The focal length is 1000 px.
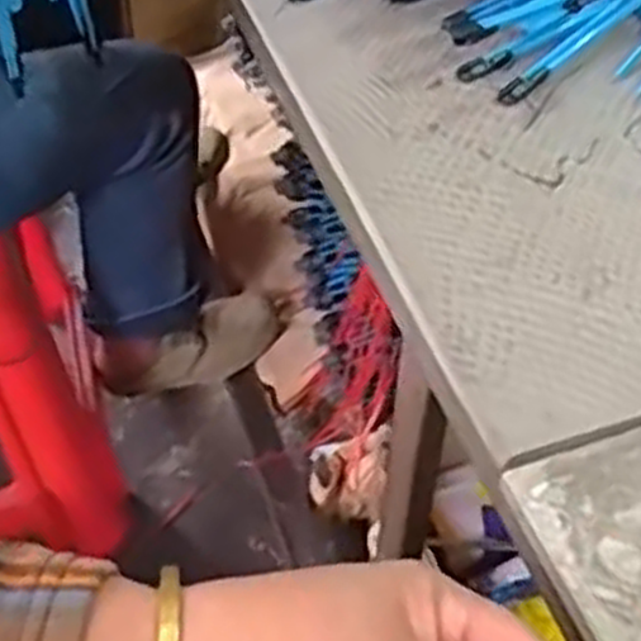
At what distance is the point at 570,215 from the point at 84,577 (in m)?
0.300

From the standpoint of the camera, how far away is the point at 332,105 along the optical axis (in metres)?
0.535

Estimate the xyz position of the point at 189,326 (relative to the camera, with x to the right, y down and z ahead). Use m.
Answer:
(-0.147, 0.006, 1.130)

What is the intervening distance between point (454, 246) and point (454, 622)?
21.8 cm

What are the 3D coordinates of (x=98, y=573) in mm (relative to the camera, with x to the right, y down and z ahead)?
(-62, 70, 286)

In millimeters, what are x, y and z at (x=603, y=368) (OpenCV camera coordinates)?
(120, 20, 426)

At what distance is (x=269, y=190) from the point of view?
1283 mm

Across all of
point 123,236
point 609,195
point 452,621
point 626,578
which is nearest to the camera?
point 452,621

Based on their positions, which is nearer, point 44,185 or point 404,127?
point 404,127

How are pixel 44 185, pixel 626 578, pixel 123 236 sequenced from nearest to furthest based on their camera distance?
pixel 626 578
pixel 44 185
pixel 123 236

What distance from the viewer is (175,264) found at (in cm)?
104.2

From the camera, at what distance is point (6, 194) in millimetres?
849

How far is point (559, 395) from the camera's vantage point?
1.367 ft

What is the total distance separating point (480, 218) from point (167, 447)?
88.9cm

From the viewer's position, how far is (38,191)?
876 mm

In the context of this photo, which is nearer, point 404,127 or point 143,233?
point 404,127

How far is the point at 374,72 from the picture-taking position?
0.554 meters

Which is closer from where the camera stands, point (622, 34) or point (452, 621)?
point (452, 621)

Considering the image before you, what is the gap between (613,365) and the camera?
0.428m

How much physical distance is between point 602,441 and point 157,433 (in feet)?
3.144

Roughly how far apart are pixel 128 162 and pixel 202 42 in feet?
2.588

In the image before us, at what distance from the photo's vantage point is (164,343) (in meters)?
1.147

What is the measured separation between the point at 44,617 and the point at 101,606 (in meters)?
0.015
